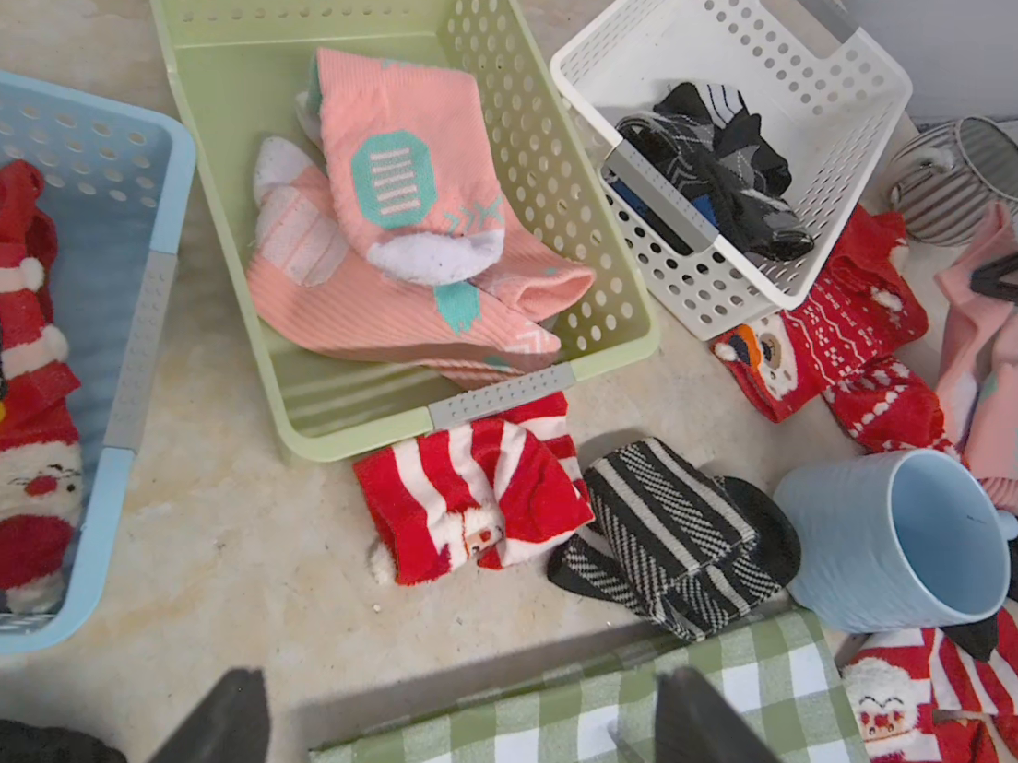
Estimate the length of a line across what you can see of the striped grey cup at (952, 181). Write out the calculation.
Actual size ~ 11.6 cm
Edges: (901, 213), (1016, 144)
Size in pixels = sqrt((1016 - 901)**2 + (213 - 144)**2) = 134 px
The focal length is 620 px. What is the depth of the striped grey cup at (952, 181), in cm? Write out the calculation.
Distance from the camera = focal length * actual size / size in pixels = 620 * 11.6 / 134 = 53.7 cm
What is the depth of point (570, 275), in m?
0.352
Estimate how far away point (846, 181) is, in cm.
45.3
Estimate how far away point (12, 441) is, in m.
0.269
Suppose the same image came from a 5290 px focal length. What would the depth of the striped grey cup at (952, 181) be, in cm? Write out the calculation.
Distance from the camera = focal length * actual size / size in pixels = 5290 * 11.6 / 134 = 457.9 cm
